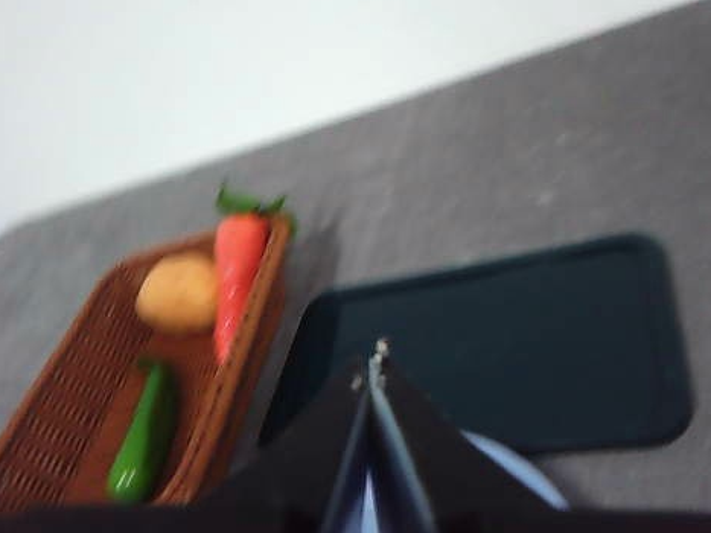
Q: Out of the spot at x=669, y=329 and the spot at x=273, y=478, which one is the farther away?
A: the spot at x=669, y=329
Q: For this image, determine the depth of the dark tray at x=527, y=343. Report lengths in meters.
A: roughly 0.419 m
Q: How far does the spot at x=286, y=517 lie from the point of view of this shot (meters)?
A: roughly 0.061 m
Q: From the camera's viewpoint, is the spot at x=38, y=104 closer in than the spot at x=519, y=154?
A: no
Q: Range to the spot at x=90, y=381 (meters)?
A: roughly 0.547 m
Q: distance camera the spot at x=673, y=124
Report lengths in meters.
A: roughly 0.522 m
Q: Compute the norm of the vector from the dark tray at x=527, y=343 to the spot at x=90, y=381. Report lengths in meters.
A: roughly 0.339 m
